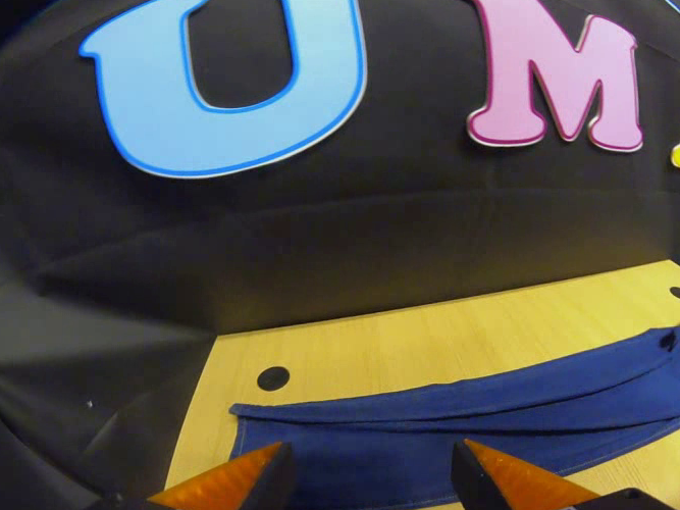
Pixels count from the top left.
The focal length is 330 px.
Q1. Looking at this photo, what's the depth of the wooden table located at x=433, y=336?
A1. 0.484 m

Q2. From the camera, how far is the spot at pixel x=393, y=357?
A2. 0.461 m

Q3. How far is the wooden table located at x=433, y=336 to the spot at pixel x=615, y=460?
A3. 0.351 m

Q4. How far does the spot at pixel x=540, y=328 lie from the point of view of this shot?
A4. 0.439 m

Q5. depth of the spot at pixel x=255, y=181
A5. 0.360 m

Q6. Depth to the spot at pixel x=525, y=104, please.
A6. 0.302 m

